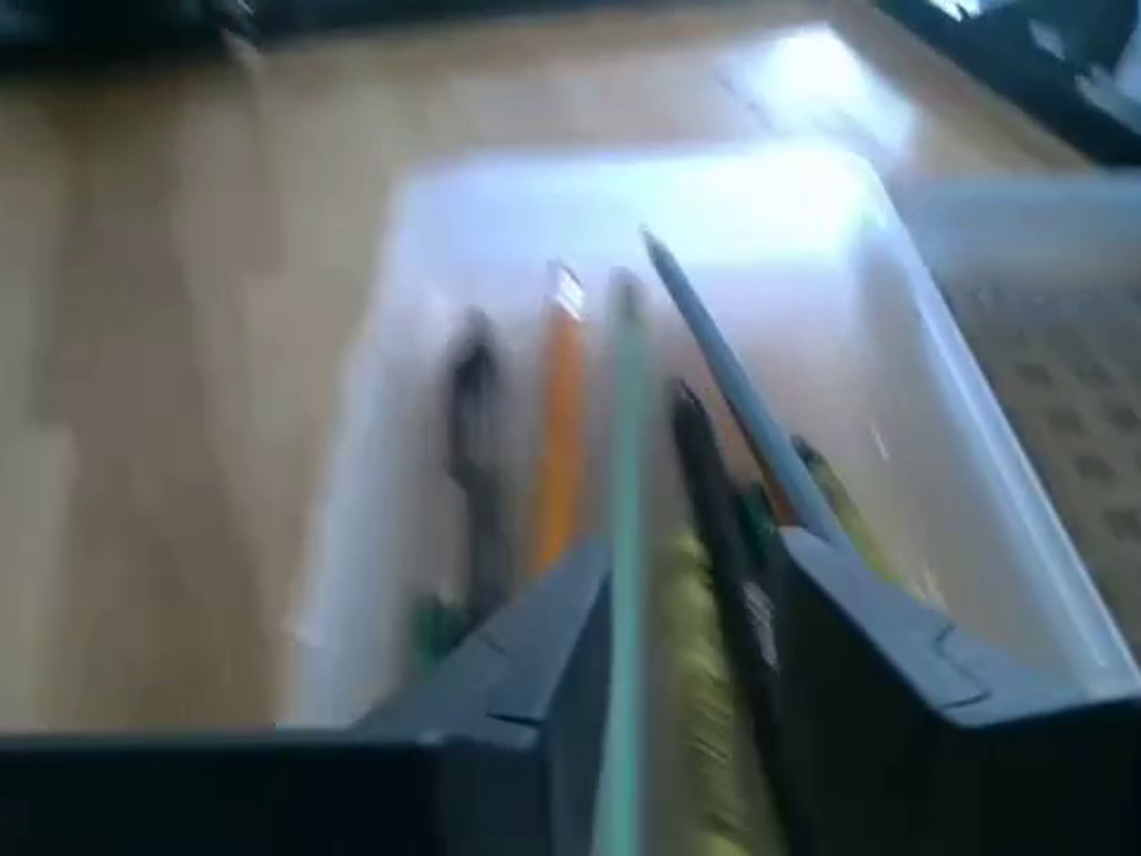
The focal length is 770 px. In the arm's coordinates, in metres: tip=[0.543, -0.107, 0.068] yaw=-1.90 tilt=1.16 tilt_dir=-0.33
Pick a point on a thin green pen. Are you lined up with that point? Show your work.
Thin green pen: at (623, 452)
Where the gripper would land if it went straight down: (667, 734)
Offset right in the picture ≈ -0.008 m
Offset up in the picture ≈ 0.070 m
Picture right, in the arm's axes = (cos(yaw), sin(yaw)) = (cos(-1.90), sin(-1.90)) = (-0.323, -0.946)
Picture up, in the arm's axes = (-sin(yaw), cos(yaw)) = (0.946, -0.323)
Move = offset right * picture right + offset up * picture up = -0.008 * (-0.323, -0.946) + 0.070 * (0.946, -0.323) = (0.069, -0.015) m
Target = tip + move = (0.543, -0.107) + (0.069, -0.015) = (0.612, -0.122) m
Distance to move = sqrt(0.069^2 + (-0.015)^2) = 0.071 m
Lined up (within 0.02 m)? 0.071 >= 0.02, so no
